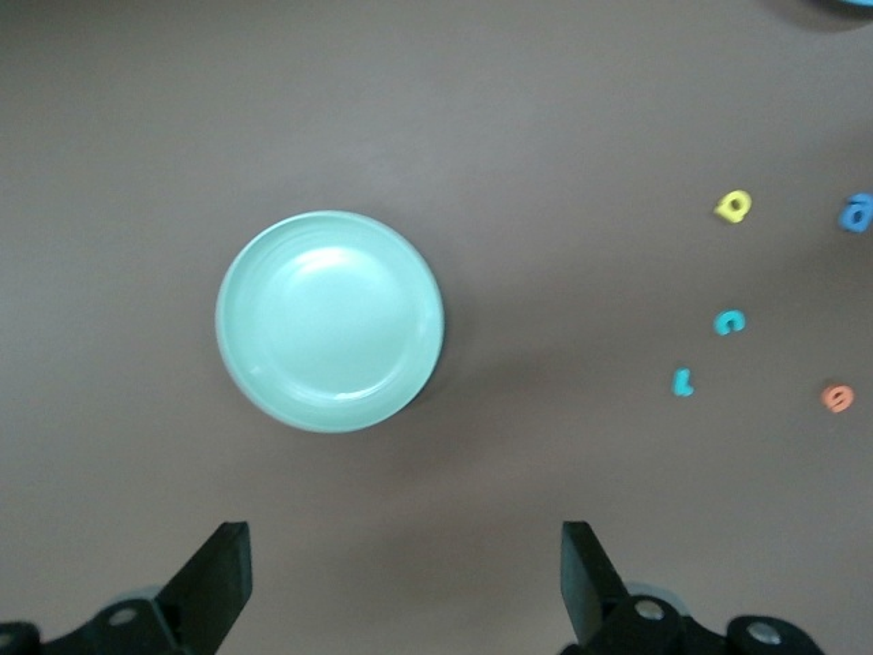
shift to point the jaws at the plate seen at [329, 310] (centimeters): left 9.2 / up 5.5
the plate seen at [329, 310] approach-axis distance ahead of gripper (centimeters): 32.7
